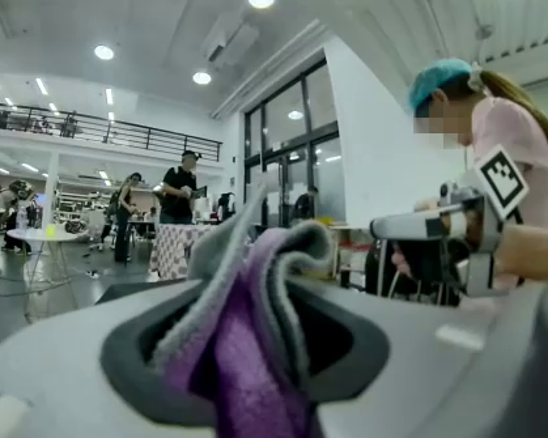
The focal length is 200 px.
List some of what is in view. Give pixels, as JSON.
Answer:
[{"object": "crumpled purple terry cloth", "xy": [246, 375]}]

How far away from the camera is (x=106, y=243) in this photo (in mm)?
3690

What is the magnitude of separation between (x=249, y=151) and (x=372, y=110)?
3.997m

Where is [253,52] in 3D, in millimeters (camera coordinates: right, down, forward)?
(-407, -4623, 4340)

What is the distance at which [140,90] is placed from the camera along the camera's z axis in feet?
14.842

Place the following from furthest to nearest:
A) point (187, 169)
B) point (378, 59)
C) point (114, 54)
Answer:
point (114, 54) → point (187, 169) → point (378, 59)

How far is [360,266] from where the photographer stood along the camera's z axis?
7.975 ft

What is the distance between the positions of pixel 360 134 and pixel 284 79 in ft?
9.098

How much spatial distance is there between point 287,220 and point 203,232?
3280 millimetres

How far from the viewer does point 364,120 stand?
9.902 ft

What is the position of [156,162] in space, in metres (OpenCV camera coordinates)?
(-3.513, -1.628, 5.070)

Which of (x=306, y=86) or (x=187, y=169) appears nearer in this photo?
(x=187, y=169)

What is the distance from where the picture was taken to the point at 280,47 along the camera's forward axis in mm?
3911

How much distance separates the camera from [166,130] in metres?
5.467

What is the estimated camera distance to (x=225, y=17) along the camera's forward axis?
115.88 inches

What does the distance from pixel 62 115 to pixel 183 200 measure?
19.583 feet

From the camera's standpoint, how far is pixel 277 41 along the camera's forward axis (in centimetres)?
396.2

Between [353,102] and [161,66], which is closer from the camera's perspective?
[353,102]
